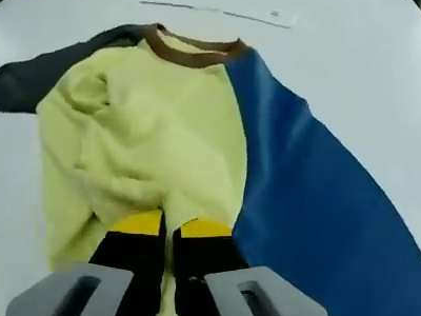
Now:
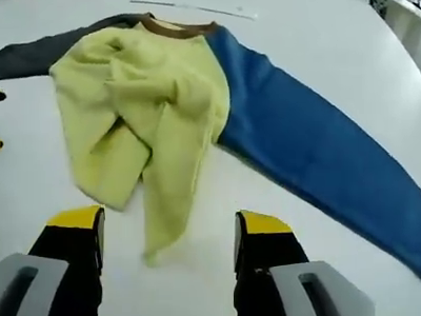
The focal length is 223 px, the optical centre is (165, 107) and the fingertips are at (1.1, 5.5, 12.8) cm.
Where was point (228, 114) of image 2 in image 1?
[238, 216]
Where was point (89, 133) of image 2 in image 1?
[67, 220]
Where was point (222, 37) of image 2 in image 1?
[249, 65]
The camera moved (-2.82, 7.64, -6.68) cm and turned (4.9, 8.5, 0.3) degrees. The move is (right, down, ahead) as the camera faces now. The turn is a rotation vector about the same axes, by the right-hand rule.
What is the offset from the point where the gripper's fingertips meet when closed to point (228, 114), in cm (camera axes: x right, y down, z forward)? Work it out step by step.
Same point in image 1: (238, 216)
Lens distortion: large, but it has little effect on this depth
Corrected for the turn = (238, 216) rotated by (-4.9, -8.5, -0.3) degrees = (206, 236)
Shift in y = 236 - 114 = 122 px
Pixels from centre = 236 - 107 = 129 px
Depth = (focal length · move down - pixels from centre · move ahead) / shift = (223 · 7.64 - 129 · (-6.68)) / 122 = (1703.72 - (-861.72)) / 122 = 2565.44 / 122 = 21.0 cm
Right of the camera ≈ 6.2 cm
Down from the camera ≈ 0.7 cm
Offset = (right, down, depth) - fingertips = (6.2, 0.7, 21.0) - (1.1, 5.5, 12.8) = (5.1, -4.8, 8.2) cm
If I closed now, would that point be between the fingertips? no
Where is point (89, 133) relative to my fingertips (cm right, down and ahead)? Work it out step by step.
Same point in image 1: (67, 220)
Lens distortion: too large to triangulate
Depth by eye ≈ 19.8 cm
Right of the camera ≈ -7.0 cm
Down from the camera ≈ 2.4 cm
Offset = (right, down, depth) - fingertips = (-7.0, 2.4, 19.8) - (1.1, 5.5, 12.8) = (-8.1, -3.1, 7.0) cm
If I closed now, would that point be between the fingertips? no
